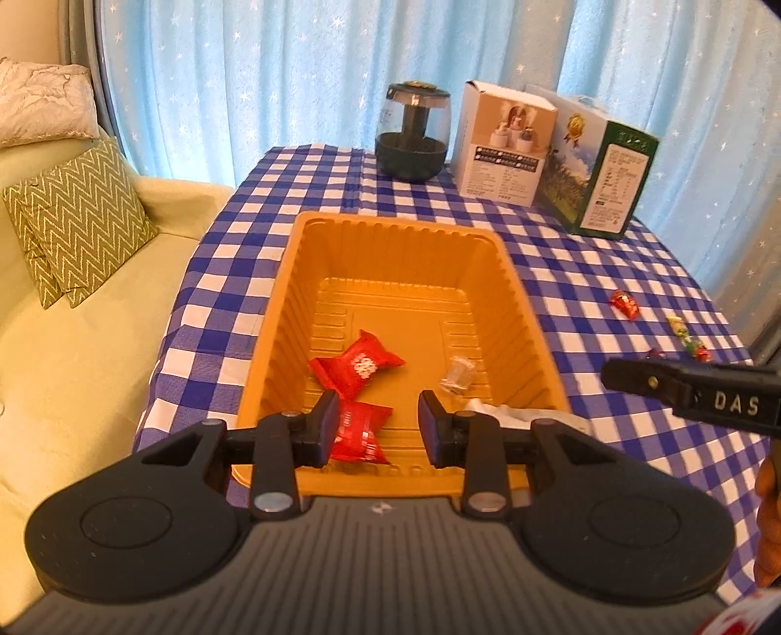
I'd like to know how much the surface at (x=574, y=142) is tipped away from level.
90°

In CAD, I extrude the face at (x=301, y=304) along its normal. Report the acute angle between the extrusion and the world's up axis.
76°

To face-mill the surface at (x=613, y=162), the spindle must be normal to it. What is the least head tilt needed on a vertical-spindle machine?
89°

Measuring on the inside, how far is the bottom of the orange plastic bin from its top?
62 mm

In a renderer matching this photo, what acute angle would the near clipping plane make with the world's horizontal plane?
45°

